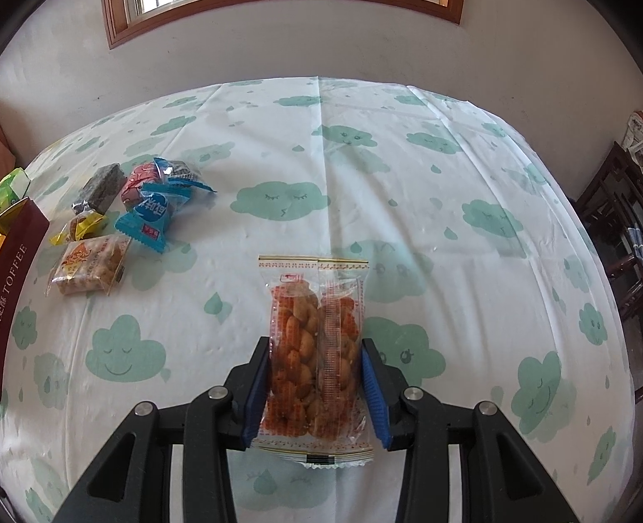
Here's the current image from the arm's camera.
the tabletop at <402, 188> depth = 201 millimetres
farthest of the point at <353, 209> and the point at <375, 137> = The point at <375, 137>
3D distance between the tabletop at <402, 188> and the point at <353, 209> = 53 millimetres
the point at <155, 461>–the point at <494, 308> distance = 193 millimetres
